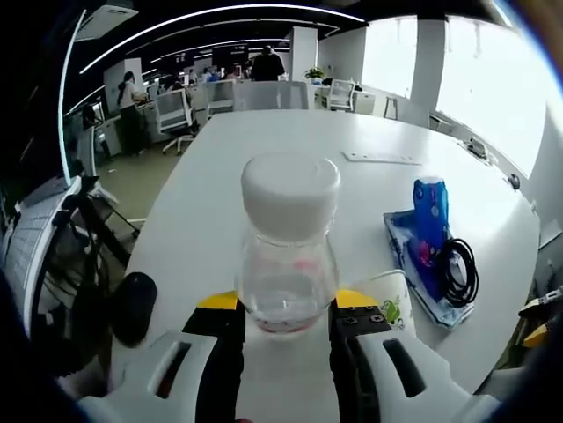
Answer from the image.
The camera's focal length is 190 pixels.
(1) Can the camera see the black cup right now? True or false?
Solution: False
(2) Work out how far the white table at pixel (255, 141) is from the camera's viewpoint. Reply in plain English. Write "can't see it" for anything that's not in the picture.
Solution: I'd estimate 51.3 cm.
(3) Work out how far the blue packet at pixel (430, 211) is from the camera's viewpoint. Reply in plain English. Write "can't see it" for anything that's not in the picture.
Solution: Estimated at 22.2 cm.
(4) Work out which of the point at (130, 211) and the point at (228, 101) is closer to the camera. Reply in plain English.
Solution: The point at (130, 211) is closer.
(5) Which of the point at (312, 74) and the point at (302, 348) is at the front, depth-wise? Reply in plain English.
Solution: Going with the point at (302, 348).
(6) How far into the scene is the paper cup, counting from the camera? Reply in plain English. Write "can't see it" for anything that's not in the picture.
Solution: Maybe 12.9 cm.
